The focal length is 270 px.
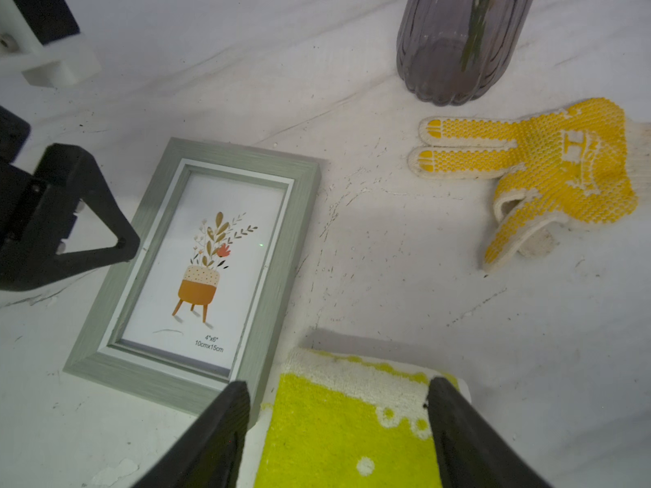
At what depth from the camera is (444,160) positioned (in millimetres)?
241

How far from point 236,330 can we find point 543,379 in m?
0.230

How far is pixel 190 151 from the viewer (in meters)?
0.281

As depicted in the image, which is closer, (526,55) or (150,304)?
(150,304)

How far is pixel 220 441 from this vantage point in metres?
0.076

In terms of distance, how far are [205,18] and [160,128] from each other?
0.515 feet

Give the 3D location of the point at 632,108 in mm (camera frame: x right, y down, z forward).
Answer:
(287, -118, 243)

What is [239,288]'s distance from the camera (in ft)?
0.762

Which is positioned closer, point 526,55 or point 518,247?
point 518,247

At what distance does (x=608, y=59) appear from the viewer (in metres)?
0.262

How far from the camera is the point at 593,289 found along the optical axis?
20.3cm

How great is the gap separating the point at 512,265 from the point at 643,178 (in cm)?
13.4

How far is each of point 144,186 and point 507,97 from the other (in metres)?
0.367

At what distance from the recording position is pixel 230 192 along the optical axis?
26.3cm

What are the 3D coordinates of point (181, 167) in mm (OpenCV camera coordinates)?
(-142, -71, 276)

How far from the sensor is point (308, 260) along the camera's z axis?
235 mm

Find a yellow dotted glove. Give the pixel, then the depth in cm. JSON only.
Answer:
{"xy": [562, 169], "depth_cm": 22.0}
